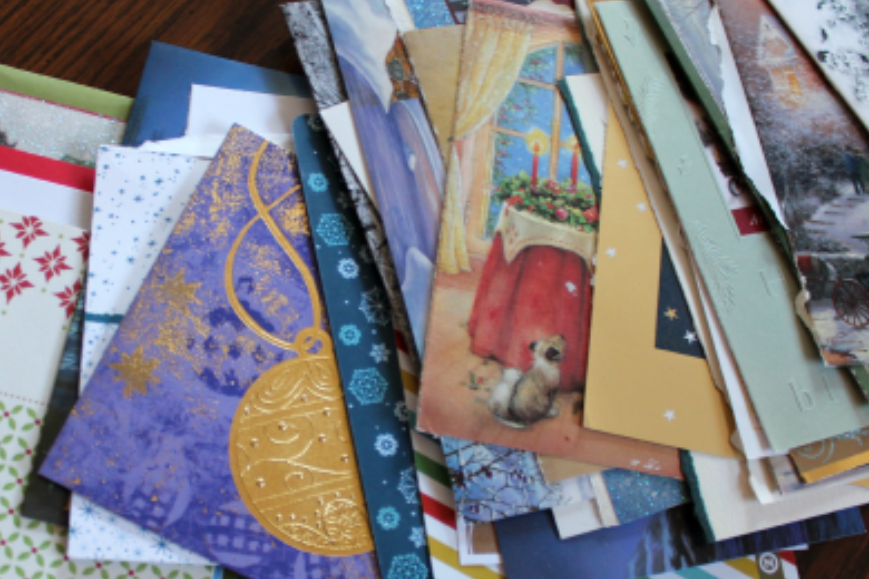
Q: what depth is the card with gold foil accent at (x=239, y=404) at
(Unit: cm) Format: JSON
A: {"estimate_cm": 33.9}
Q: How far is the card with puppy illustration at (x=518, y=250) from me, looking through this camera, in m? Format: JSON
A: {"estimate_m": 0.340}
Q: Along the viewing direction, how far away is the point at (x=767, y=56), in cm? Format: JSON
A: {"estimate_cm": 34.7}
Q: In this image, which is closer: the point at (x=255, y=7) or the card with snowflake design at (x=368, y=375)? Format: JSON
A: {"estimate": "card with snowflake design at (x=368, y=375)"}
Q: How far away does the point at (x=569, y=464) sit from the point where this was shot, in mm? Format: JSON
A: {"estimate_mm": 333}
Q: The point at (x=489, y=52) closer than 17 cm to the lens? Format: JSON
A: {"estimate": false}
